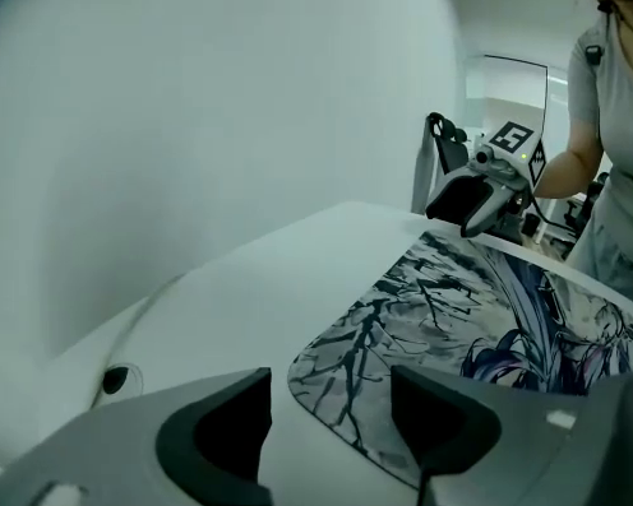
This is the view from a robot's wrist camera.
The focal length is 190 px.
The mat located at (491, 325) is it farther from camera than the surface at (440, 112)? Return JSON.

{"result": false}

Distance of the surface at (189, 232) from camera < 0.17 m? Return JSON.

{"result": false}

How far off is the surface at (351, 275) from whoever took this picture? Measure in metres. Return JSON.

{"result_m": 0.213}

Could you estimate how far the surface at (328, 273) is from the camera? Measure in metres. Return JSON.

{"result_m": 0.223}

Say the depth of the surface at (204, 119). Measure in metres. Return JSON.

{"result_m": 0.255}

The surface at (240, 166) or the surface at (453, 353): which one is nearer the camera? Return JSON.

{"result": "surface at (453, 353)"}

